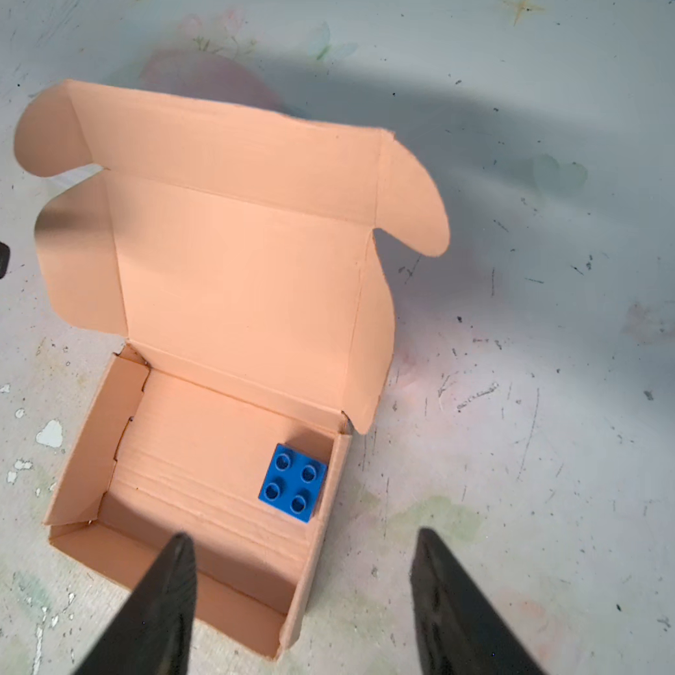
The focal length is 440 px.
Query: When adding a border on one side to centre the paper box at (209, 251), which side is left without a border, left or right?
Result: right
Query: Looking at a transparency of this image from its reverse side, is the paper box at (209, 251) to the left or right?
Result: right
